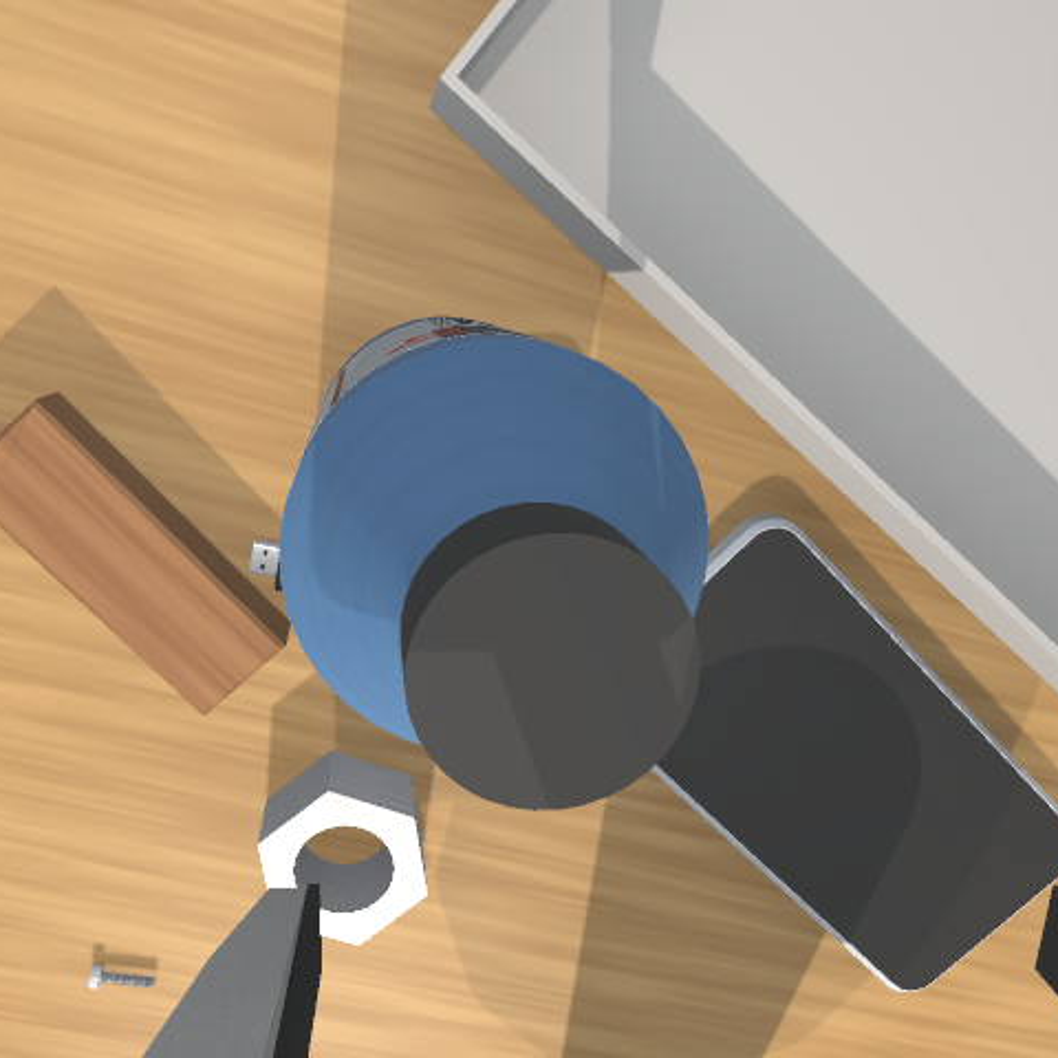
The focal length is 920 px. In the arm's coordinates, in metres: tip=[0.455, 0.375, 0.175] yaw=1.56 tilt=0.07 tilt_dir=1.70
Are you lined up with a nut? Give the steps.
Nut: at (362, 882)
Spot straight below the gripper: (502, 558)
Gap right in the picture ≈ -0.035 m
Gap up in the picture ≈ -0.084 m
Picture right, in the arm's axes = (cos(yaw), sin(yaw)) = (cos(1.56), sin(1.56)) = (0.011, 1.000)
Picture up, in the arm's axes = (-sin(yaw), cos(yaw)) = (-1.000, 0.011)
Move = gap right * picture right + gap up * picture up = -0.035 * (0.011, 1.000) + (-0.084) * (-1.000, 0.011) = (0.084, -0.036) m
Goal = tip + move = (0.455, 0.375) + (0.084, -0.036) = (0.539, 0.339) m
Length of the move = sqrt(0.084^2 + (-0.036)^2) = 0.091 m
Lined up (within 0.02 m)? 0.091 >= 0.02, so no
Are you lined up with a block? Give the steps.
Block: at (124, 552)
Spot straight below the gripper: (502, 558)
Gap right in the picture ≈ -0.087 m
Gap up in the picture ≈ 0.008 m
Picture right, in the arm's axes = (cos(yaw), sin(yaw)) = (cos(1.56), sin(1.56)) = (0.011, 1.000)
Picture up, in the arm's axes = (-sin(yaw), cos(yaw)) = (-1.000, 0.011)
Move = gap right * picture right + gap up * picture up = -0.087 * (0.011, 1.000) + 0.008 * (-1.000, 0.011) = (-0.009, -0.087) m
Goal = tip + move = (0.455, 0.375) + (-0.009, -0.087) = (0.446, 0.288) m
Length of the move = sqrt((-0.009)^2 + (-0.087)^2) = 0.087 m
Lined up (within 0.02 m)? 0.087 >= 0.02, so no
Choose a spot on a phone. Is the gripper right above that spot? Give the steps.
Phone: at (854, 765)
Spot straight below the gripper: (502, 558)
Gap right in the picture ≈ 0.096 m
Gap up in the picture ≈ -0.056 m
Picture right, in the arm's axes = (cos(yaw), sin(yaw)) = (cos(1.56), sin(1.56)) = (0.011, 1.000)
Picture up, in the arm's axes = (-sin(yaw), cos(yaw)) = (-1.000, 0.011)
Move = gap right * picture right + gap up * picture up = 0.096 * (0.011, 1.000) + (-0.056) * (-1.000, 0.011) = (0.057, 0.095) m
Goal = tip + move = (0.455, 0.375) + (0.057, 0.095) = (0.512, 0.470) m
Length of the move = sqrt(0.057^2 + 0.095^2) = 0.111 m
Lined up (within 0.02 m)? 0.111 >= 0.02, so no
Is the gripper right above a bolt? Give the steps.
Bolt: at (115, 979)
Spot straight below the gripper: (502, 558)
Gap right in the picture ≈ -0.102 m
Gap up in the picture ≈ -0.116 m
Picture right, in the arm's axes = (cos(yaw), sin(yaw)) = (cos(1.56), sin(1.56)) = (0.011, 1.000)
Picture up, in the arm's axes = (-sin(yaw), cos(yaw)) = (-1.000, 0.011)
Move = gap right * picture right + gap up * picture up = -0.102 * (0.011, 1.000) + (-0.116) * (-1.000, 0.011) = (0.115, -0.103) m
Goal = tip + move = (0.455, 0.375) + (0.115, -0.103) = (0.570, 0.272) m
Length of the move = sqrt(0.115^2 + (-0.103)^2) = 0.154 m
Lined up (within 0.02 m)? 0.154 >= 0.02, so no
